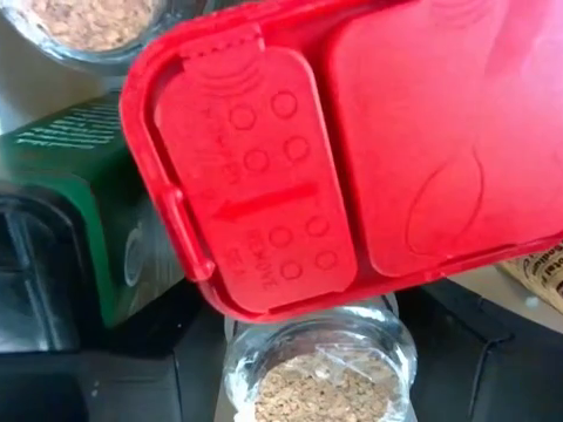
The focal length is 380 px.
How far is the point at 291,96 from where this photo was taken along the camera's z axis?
0.174ft

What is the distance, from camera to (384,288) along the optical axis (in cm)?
6.7

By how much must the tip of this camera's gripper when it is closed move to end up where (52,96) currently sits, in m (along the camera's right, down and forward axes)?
(-0.084, -0.055, 0.014)

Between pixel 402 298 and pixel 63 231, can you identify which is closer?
pixel 63 231

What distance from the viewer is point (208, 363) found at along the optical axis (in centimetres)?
7.8

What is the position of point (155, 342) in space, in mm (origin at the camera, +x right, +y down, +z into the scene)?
(-20, 21, 60)

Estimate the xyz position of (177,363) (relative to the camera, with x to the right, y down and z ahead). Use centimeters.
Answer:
(-1.7, 2.4, 6.1)

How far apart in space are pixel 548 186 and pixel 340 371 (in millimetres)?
47

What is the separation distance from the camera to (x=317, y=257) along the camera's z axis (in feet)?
0.207

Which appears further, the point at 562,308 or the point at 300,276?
the point at 562,308

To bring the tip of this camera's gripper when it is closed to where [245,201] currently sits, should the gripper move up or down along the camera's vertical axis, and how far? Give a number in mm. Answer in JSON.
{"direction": "up", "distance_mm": 19}

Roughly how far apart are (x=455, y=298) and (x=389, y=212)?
0.028 meters

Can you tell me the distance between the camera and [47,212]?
0.206ft

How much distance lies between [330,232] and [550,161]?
36mm

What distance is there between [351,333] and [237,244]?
0.029m

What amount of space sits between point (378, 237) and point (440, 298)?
0.024m

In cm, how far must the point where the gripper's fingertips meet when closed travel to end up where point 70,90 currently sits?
9.7

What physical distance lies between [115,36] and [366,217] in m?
0.060

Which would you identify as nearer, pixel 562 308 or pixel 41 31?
pixel 41 31

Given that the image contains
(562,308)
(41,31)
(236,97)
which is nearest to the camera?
(236,97)

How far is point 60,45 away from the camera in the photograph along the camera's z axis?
75 millimetres

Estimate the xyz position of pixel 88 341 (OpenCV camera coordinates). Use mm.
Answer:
(-36, 25, 71)

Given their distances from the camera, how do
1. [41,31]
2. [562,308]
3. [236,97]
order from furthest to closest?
[562,308] > [41,31] > [236,97]

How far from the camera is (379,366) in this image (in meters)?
0.072

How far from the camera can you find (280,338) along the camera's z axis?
0.073 meters

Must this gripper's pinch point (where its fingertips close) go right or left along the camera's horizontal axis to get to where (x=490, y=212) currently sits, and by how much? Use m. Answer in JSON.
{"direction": "right", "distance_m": 0.025}

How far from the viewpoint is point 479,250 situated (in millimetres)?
65
